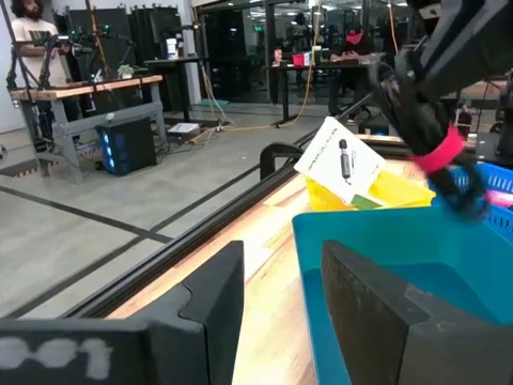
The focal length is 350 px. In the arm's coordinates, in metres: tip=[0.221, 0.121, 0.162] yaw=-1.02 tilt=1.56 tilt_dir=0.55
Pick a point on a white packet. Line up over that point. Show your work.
White packet: pixel (340, 160)
Going straight down, the gripper lands: below the image
Offset right in the image ≈ 0.103 m
Offset up in the image ≈ 0.374 m
Image right, in the arm's axes = (cos(yaw), sin(yaw)) = (cos(-1.02), sin(-1.02)) = (0.523, -0.852)
Image up, in the arm's axes = (-sin(yaw), cos(yaw)) = (0.852, 0.523)
Move = offset right × image right + offset up × image up = 0.103 × (0.523, -0.852) + 0.374 × (0.852, 0.523) = (0.373, 0.108) m
New position = tip + move = (0.221, 0.121) + (0.373, 0.108) = (0.594, 0.229) m
Length of the move = √(0.373² + 0.108²) = 0.388 m
Lined up before the move (within 0.02 m)? 0.388 ≥ 0.02, so no
